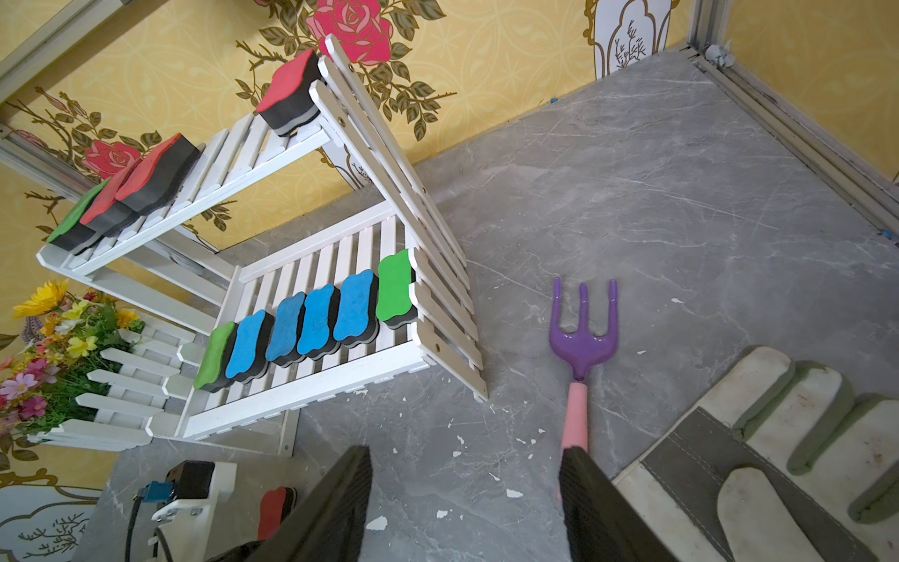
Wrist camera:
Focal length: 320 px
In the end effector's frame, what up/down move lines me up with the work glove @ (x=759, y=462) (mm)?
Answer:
Move 143 millimeters down.
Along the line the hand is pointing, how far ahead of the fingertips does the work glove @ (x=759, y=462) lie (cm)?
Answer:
10.3 centimeters or so.
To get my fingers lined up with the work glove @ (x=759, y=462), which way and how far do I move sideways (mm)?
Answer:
236 millimeters to the right.
